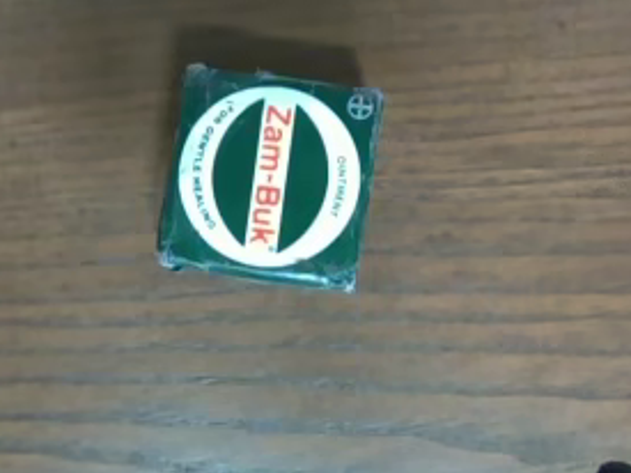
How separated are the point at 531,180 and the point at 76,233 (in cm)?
15.6

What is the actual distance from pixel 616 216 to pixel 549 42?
0.063 metres

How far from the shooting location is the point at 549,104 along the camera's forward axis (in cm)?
26.6

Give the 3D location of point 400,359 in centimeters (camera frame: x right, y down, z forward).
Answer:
(2.8, 4.2, 25.8)

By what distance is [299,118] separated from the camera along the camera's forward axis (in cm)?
23.2

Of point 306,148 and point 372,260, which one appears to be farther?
point 372,260

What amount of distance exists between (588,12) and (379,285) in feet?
0.384

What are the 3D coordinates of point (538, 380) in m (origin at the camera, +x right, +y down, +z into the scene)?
(0.074, 0.048, 0.262)

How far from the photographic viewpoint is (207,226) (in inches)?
9.00

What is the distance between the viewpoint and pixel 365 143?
0.234 meters

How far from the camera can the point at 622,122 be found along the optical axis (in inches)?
10.53

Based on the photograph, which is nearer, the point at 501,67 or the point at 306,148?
the point at 306,148

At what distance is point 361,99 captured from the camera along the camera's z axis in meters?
0.234

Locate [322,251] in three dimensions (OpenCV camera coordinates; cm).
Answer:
(0.1, 0.5, 23.2)

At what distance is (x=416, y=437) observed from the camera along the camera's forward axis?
0.846 feet

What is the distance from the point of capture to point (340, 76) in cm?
26.0

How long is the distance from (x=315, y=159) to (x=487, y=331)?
8.5 centimetres

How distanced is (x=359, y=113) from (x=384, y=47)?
1.57 inches

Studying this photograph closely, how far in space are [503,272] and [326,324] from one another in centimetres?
6.2

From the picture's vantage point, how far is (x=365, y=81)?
26.0cm
